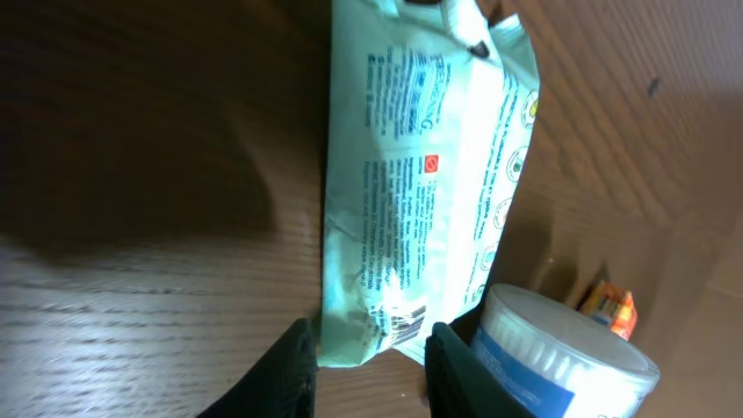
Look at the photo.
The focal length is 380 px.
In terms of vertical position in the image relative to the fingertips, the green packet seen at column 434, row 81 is further up.
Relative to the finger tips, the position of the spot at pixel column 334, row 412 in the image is lower.
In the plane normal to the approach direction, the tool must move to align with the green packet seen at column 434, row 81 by 1.7 centimetres right and 5.8 centimetres up.
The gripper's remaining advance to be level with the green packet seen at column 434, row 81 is 3.6 centimetres.
